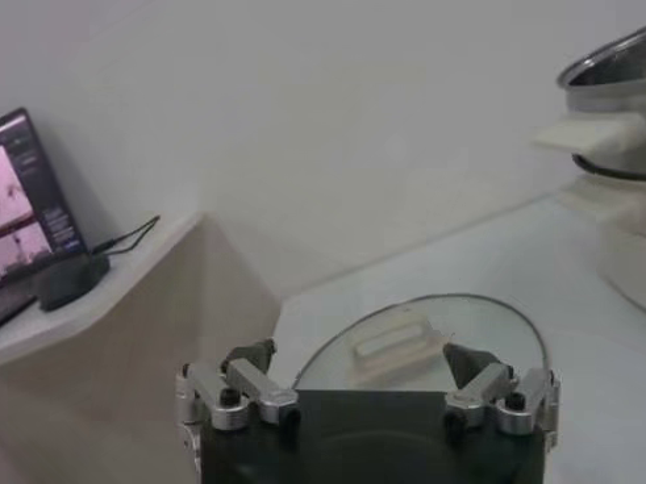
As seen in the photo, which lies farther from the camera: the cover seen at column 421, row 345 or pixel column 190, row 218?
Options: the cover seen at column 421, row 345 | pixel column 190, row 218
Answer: pixel column 190, row 218
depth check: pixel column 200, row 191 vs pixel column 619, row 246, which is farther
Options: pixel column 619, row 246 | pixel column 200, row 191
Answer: pixel column 200, row 191
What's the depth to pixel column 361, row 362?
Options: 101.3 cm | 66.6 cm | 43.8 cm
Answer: 43.8 cm
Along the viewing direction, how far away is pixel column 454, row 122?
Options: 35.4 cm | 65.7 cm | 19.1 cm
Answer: 65.7 cm
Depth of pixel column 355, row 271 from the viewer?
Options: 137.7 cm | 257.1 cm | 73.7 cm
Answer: 73.7 cm
